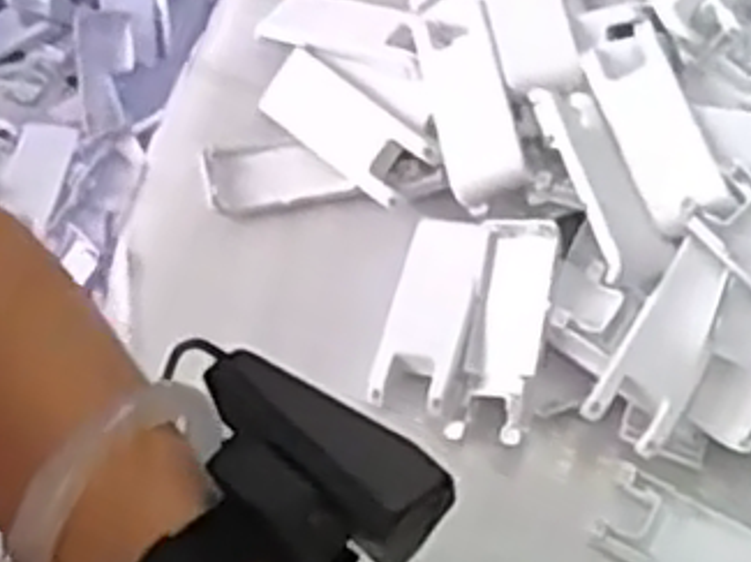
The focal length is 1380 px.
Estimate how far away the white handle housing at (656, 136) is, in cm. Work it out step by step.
Edge pixels: (584, 16), (685, 228)
Actual size ≈ 11.3 cm
Apparent size = √((685 - 584)² + (228 - 16)²) = 235 px
Depth = focal length × actual size / apparent size = 1380 × 11.3 / 235 = 66.4 cm
